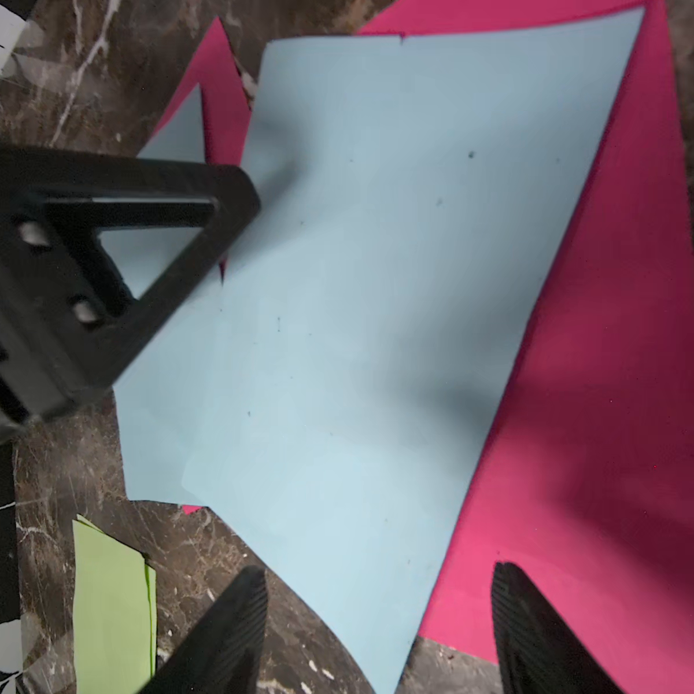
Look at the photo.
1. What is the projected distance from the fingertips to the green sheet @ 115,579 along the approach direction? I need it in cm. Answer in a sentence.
Measured along the approach axis, the fingertips are short of the green sheet @ 115,579 by 13.2cm.
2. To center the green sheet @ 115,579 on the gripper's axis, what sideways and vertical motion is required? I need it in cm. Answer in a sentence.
The in-plane displacement from the gripper axis to the green sheet @ 115,579 amounts to 20.0cm to the left and 18.9cm down.
